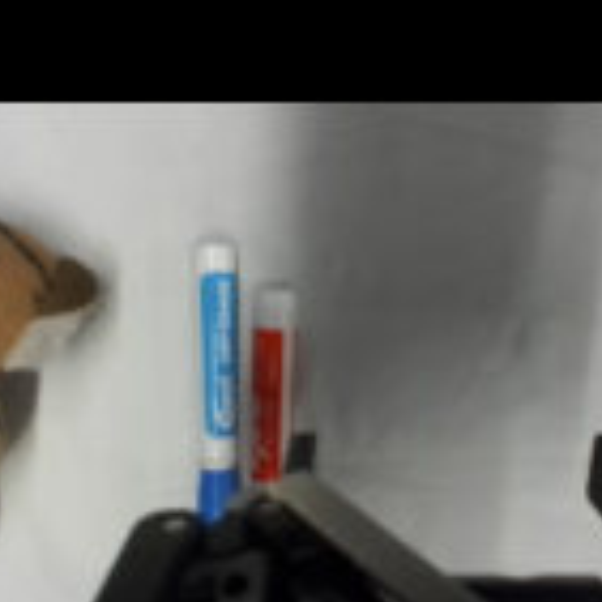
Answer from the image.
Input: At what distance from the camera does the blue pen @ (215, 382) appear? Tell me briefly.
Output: The camera is separated from the blue pen @ (215, 382) by 22.0 centimetres.
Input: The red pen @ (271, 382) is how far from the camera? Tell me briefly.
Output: The red pen @ (271, 382) is at a depth of 22.0 centimetres.
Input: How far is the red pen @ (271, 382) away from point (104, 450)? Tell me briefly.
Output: The estimated distance from point (104, 450) to the red pen @ (271, 382) is 7.9 centimetres.
